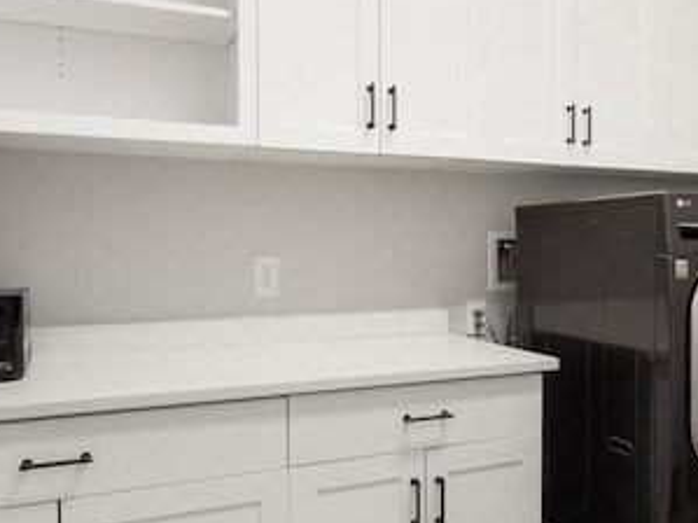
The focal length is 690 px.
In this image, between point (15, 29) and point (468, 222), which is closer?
point (15, 29)

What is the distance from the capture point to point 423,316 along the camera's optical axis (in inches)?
92.2

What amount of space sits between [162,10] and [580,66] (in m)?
1.22

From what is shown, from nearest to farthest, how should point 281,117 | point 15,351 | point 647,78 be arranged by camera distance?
1. point 15,351
2. point 281,117
3. point 647,78

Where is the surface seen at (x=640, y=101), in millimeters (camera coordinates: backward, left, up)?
(-2208, -961, 522)

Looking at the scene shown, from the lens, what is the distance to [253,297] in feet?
7.04

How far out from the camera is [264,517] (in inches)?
59.8

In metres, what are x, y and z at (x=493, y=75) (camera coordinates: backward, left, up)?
(-2.01, -0.43, 0.54)

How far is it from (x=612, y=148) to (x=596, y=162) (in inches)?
3.3

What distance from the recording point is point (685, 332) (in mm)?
1600

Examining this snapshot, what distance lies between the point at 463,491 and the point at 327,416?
16.4 inches

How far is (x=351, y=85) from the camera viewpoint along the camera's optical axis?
186cm

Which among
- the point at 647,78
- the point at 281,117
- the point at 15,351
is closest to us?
the point at 15,351

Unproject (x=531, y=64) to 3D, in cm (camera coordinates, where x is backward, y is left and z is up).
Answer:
(-206, -55, 59)

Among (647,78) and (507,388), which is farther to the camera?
(647,78)

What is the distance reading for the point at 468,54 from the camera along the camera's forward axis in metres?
1.98

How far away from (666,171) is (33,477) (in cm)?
201

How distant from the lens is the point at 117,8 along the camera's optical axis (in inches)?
69.1

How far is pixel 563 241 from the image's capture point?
2012 mm

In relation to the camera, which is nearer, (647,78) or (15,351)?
(15,351)

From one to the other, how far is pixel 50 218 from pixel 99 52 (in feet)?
1.52

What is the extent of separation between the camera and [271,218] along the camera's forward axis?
217 cm

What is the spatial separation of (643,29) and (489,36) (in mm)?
597
